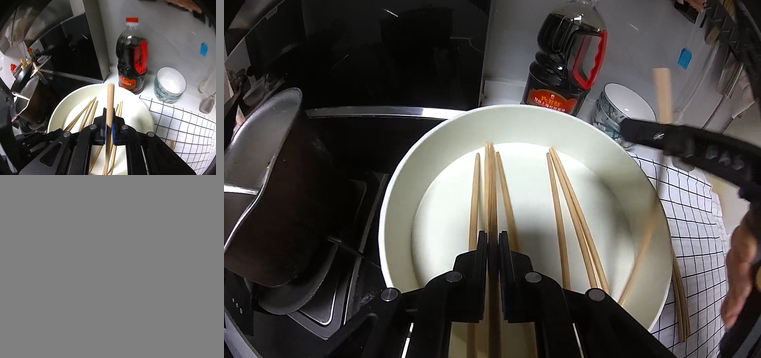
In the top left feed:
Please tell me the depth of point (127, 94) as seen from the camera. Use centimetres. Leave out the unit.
23.0

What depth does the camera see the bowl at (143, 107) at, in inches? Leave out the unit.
7.7

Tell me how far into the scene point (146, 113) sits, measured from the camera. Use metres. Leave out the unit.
0.187

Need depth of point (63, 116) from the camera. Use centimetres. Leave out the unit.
25.0

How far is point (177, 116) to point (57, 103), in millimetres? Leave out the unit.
502

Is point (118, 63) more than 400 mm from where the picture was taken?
Nope

